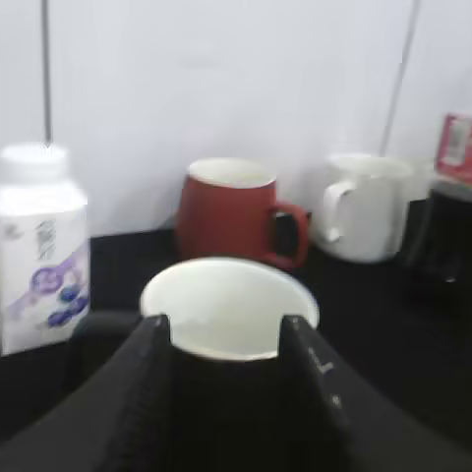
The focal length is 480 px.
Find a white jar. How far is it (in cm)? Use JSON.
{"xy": [37, 206], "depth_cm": 28.9}
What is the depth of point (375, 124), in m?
0.590
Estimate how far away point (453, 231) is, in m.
0.374
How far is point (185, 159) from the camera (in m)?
0.490
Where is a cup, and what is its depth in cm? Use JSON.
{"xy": [229, 206], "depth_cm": 39.9}
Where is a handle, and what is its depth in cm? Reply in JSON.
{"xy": [341, 189], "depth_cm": 44.9}
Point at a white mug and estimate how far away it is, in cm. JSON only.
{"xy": [358, 220], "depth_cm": 45.8}
